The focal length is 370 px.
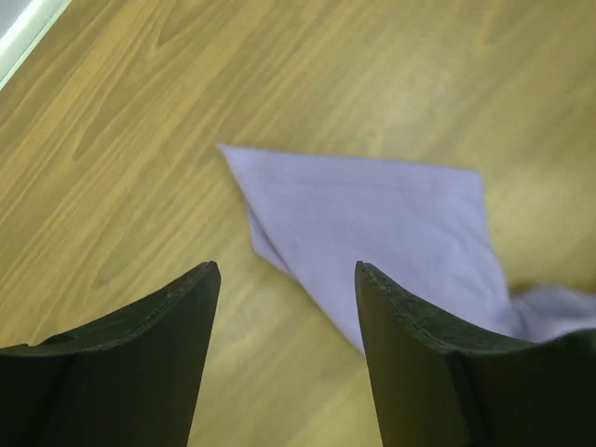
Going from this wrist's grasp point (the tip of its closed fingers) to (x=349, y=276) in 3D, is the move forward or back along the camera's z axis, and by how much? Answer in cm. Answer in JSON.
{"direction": "forward", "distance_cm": 10.3}

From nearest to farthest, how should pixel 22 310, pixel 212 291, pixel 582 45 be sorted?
pixel 212 291 → pixel 582 45 → pixel 22 310

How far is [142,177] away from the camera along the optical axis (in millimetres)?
255

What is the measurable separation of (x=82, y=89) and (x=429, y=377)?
28.6 cm

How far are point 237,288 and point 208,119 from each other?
0.12m

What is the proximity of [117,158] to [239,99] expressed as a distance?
0.314 feet

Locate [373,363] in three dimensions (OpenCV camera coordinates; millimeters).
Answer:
(22, 41, 111)

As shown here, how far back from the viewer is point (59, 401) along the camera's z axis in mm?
55

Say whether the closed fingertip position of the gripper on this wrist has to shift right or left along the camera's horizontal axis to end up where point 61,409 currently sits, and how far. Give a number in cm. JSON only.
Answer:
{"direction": "left", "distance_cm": 3.2}

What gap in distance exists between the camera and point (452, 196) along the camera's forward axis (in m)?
0.25

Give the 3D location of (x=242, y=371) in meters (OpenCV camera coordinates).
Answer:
(-0.042, 0.102, 0.260)

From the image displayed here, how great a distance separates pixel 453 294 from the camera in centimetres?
25.2

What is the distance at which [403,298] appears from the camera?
0.10 metres

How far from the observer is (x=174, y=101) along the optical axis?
25.1 cm

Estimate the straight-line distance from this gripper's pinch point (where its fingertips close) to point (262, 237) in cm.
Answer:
10.6

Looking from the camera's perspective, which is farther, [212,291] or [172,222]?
[172,222]

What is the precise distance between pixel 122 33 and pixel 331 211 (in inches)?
7.50

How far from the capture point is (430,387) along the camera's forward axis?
0.06 metres

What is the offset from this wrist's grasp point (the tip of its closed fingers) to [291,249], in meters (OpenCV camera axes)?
(0.000, -0.002, 0.103)

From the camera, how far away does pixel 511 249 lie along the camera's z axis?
0.25m

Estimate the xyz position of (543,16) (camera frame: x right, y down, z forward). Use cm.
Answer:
(16.2, -14.2, 24.1)

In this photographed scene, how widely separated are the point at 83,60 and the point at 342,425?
0.32 meters

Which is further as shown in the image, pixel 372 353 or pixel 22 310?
pixel 22 310

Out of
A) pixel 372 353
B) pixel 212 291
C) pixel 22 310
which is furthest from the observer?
pixel 22 310

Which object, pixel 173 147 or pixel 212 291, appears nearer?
pixel 212 291

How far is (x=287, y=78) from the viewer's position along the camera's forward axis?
0.25 m

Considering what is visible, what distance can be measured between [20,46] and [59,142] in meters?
0.07
